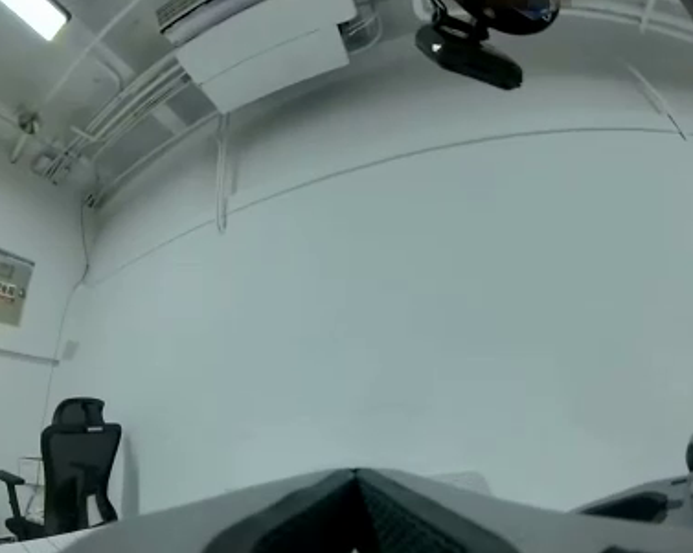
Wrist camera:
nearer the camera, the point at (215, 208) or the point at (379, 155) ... the point at (379, 155)
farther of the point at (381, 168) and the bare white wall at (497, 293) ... the point at (381, 168)
